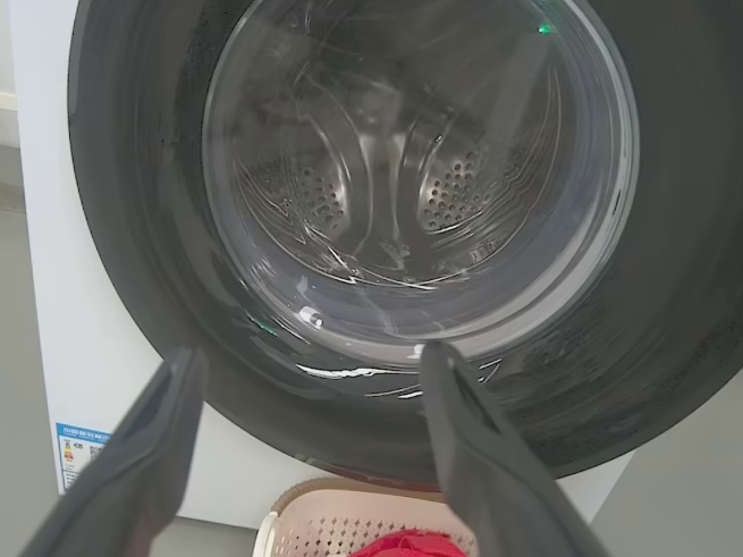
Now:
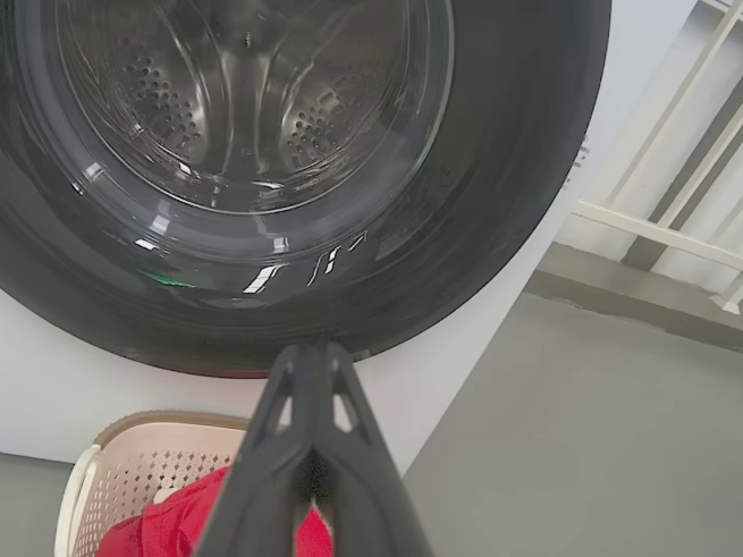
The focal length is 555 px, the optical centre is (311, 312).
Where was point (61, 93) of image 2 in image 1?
[231, 195]
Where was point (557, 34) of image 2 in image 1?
[709, 84]
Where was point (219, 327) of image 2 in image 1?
[380, 395]
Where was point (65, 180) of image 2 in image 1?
[238, 270]
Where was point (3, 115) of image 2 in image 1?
[188, 220]
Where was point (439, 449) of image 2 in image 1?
[611, 513]
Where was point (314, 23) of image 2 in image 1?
[454, 105]
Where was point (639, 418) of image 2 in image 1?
out of view
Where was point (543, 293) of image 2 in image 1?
hidden
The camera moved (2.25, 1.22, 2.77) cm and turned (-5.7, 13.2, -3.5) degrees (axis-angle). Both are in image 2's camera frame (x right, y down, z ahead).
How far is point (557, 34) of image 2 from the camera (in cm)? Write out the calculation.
Same point in image 1: (709, 84)
Lens distortion: too large to triangulate
Estimated depth ≈ 36.9 cm
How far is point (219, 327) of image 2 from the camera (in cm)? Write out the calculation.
Same point in image 1: (380, 395)
Lens distortion: small
With the camera's turn undone = (380, 395) rotated by (5.7, -13.2, 3.5) degrees = (248, 339)
Shift in x = 248 − 219 = 29 px
Pixels from centre = 248 − 311 = -63 px
Depth = (focal length × move right − pixels from centre × move ahead) / shift = (555 × 2.25 − (-63) × 2.77) / 29 = (1248.75 − (-174.51)) / 29 = 1423.26 / 29 = 49.1 cm
